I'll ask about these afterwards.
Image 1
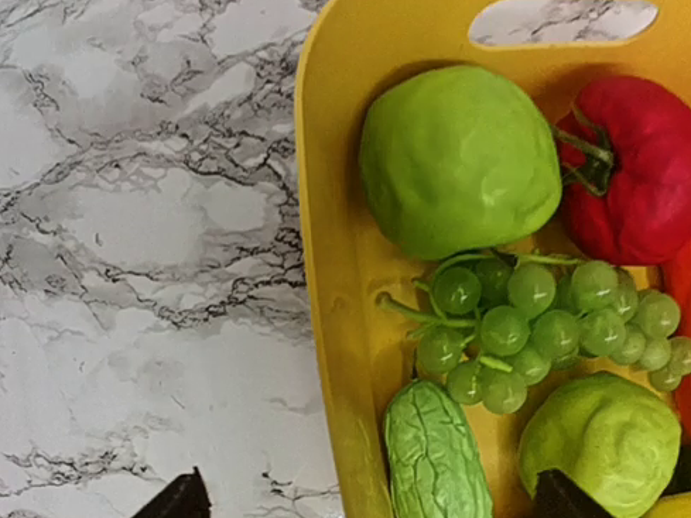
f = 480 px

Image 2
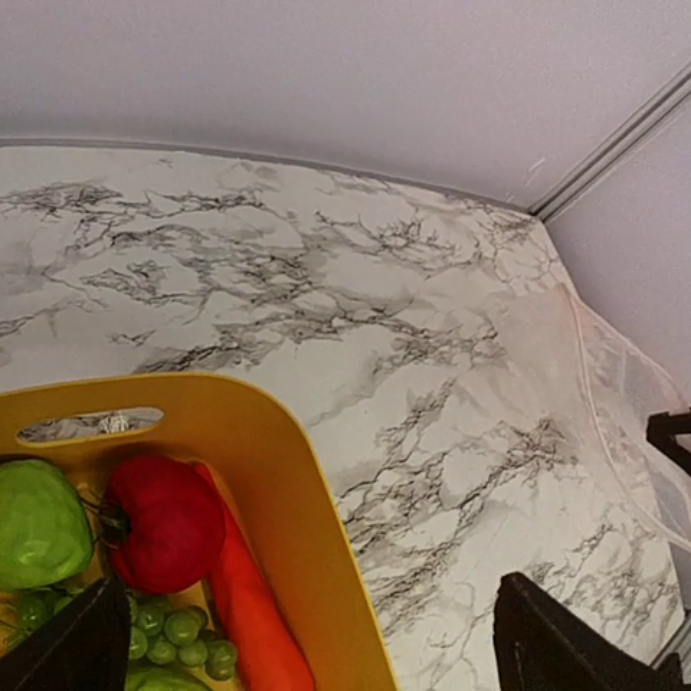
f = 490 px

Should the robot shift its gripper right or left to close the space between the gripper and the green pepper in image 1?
right
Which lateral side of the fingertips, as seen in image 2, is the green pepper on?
left
